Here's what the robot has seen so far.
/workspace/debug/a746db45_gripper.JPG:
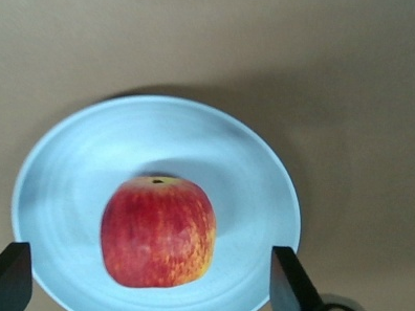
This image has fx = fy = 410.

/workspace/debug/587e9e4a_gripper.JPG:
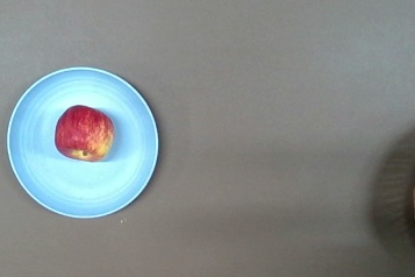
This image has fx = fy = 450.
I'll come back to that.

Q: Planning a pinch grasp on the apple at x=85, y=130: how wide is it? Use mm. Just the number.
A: 71
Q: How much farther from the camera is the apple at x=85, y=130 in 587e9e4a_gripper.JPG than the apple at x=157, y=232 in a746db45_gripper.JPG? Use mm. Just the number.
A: 315
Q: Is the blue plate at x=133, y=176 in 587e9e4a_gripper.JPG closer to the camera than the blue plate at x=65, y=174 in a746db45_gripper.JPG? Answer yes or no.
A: no
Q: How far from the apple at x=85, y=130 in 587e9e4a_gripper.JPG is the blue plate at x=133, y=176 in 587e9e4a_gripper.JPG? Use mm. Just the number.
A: 108
